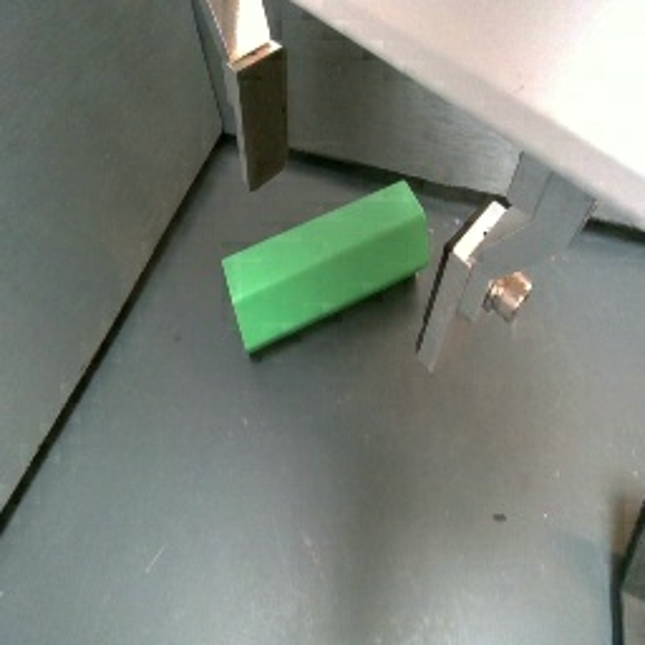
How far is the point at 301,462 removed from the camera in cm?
18.2

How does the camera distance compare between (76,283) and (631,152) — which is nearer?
(631,152)

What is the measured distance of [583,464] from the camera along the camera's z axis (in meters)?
0.173

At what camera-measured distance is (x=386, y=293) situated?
0.221 m

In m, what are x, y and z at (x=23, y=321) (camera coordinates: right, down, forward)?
(-0.139, -0.001, 0.187)

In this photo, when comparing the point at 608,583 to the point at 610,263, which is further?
the point at 610,263

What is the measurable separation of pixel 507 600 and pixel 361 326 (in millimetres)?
112

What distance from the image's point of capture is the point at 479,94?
6.6 cm

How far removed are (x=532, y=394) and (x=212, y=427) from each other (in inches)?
6.13

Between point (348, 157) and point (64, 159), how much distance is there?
0.536ft

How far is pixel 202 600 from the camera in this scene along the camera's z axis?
16.0 centimetres

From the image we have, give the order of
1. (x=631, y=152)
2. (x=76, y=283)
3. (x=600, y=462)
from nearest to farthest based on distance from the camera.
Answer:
(x=631, y=152) → (x=600, y=462) → (x=76, y=283)

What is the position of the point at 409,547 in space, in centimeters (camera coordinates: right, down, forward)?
(3.9, 7.0, 16.3)

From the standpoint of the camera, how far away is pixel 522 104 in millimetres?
62

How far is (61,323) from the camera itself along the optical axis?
19.7 centimetres

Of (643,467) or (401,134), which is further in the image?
(401,134)

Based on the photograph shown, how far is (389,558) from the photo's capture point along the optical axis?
162 mm

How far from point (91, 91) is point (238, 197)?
9.3 cm

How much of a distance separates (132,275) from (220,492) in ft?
0.360

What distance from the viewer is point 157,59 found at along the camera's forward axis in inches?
9.86

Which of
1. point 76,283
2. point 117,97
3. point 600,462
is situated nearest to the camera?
point 600,462

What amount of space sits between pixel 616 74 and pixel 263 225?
209 millimetres

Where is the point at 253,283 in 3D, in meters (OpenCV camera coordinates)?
(-0.028, -0.015, 0.183)
